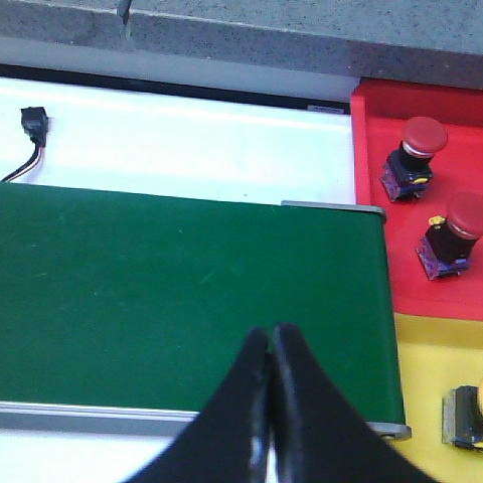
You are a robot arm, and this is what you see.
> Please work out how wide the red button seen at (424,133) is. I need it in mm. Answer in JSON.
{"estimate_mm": 35}
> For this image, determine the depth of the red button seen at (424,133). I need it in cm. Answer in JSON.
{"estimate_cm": 40.0}
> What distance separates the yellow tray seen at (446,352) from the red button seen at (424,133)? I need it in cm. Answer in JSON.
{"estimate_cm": 17.3}
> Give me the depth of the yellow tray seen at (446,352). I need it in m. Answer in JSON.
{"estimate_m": 0.380}
